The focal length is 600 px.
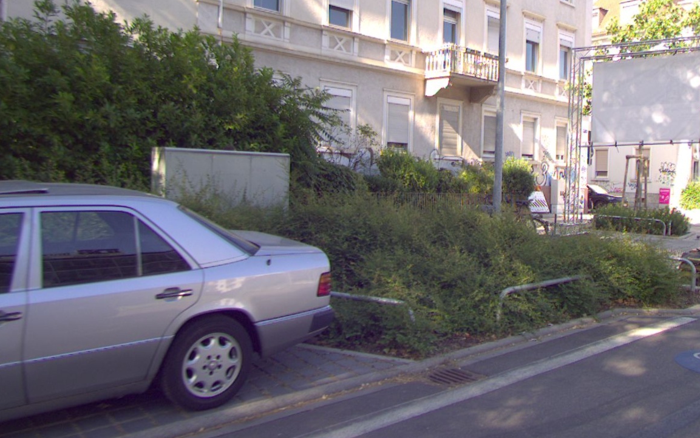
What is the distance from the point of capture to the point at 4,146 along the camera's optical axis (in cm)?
1013

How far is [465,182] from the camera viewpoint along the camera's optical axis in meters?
19.6

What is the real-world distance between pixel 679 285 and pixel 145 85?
9.39m

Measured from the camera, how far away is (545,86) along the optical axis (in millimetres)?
25726

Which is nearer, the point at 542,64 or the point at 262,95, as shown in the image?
the point at 262,95

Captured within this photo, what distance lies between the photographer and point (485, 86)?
22139 millimetres

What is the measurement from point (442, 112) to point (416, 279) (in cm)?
1564

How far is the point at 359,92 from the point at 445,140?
4297 mm

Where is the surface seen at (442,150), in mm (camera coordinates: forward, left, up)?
(22110, -3468, 2424)

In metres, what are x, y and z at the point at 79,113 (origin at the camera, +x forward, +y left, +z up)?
(10.24, 4.33, 1.65)

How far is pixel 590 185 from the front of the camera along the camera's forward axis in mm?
33114

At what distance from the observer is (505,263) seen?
709 centimetres

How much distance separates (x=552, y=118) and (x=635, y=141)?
16.4m

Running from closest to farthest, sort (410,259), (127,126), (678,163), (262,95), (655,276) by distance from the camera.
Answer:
(410,259)
(655,276)
(127,126)
(262,95)
(678,163)

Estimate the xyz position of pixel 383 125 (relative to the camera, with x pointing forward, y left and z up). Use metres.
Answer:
(20.32, -1.17, 3.06)

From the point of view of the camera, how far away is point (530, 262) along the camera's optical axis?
7326 mm

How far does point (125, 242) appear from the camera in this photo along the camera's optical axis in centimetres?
501

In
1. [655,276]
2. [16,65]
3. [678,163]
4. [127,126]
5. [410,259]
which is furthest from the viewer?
[678,163]

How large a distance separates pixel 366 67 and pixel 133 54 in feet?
33.1

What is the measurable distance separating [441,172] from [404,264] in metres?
12.8

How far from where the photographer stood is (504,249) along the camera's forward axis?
7.62m

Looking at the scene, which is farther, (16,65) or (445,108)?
(445,108)

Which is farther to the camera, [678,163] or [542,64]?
[678,163]
